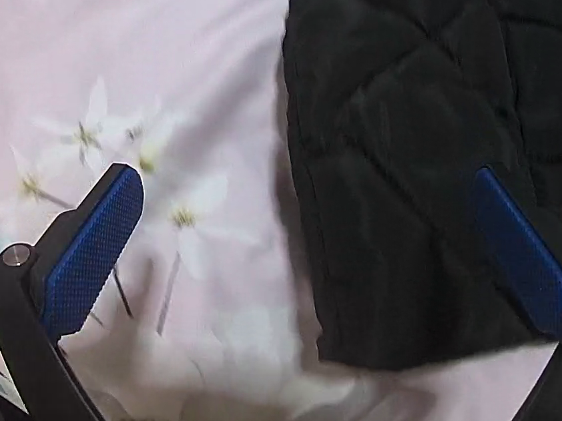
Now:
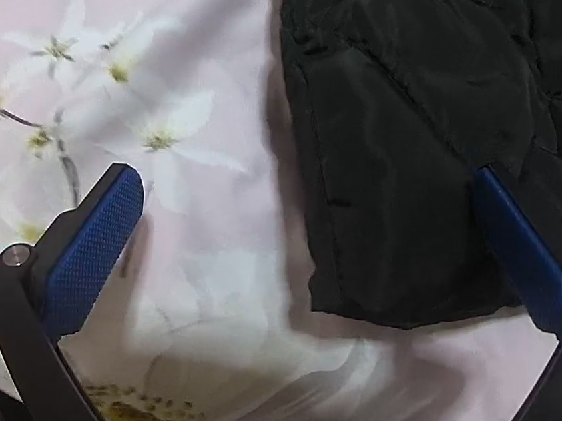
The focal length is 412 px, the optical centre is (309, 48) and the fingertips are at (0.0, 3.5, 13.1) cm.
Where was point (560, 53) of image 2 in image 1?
[544, 120]
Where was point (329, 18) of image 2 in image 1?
[329, 121]
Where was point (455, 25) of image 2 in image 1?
[442, 115]
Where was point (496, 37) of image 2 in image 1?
[481, 119]
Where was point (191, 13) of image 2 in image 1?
[206, 104]
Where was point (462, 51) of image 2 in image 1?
[447, 141]
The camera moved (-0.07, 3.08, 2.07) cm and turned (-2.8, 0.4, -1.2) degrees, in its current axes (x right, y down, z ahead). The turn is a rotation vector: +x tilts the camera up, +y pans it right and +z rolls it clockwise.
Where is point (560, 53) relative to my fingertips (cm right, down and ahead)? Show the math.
In image 1: (544, 120)
Lens distortion: too large to triangulate
Depth ≈ 18.2 cm
Right of the camera ≈ 12.9 cm
Down from the camera ≈ 0.3 cm
Offset = (right, down, depth) - fingertips = (12.9, 0.3, 18.2) - (0.0, 3.5, 13.1) = (12.9, -3.2, 5.1) cm
Between the fingers? no
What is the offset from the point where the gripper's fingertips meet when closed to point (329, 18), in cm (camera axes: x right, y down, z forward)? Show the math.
In image 1: (329, 121)
Lens distortion: small
Corrected for the turn = (329, 121) rotated by (2.8, -0.4, 1.2) degrees = (325, 101)
Shift in y = 101 - 18 = 83 px
Pixels from centre = 101 - 48 = 53 px
Depth = (focal length * move down - pixels from centre * move ahead) / shift = (412 * 3.08 - 53 * 2.07) / 83 = (1268.96 - 109.71) / 83 = 1159.25 / 83 = 14.0 cm
Right of the camera = (x - centre x) * depth / focal length = (329 - 309) * 14.0 / 412 = 0.7 cm
Down from the camera = (y - centre y) * depth / focal length = (18 - 48) * 14.0 / 412 = -1.0 cm
Offset = (right, down, depth) - fingertips = (0.7, -1.0, 14.0) - (0.0, 3.5, 13.1) = (0.7, -4.5, 0.9) cm
Between the fingers? no
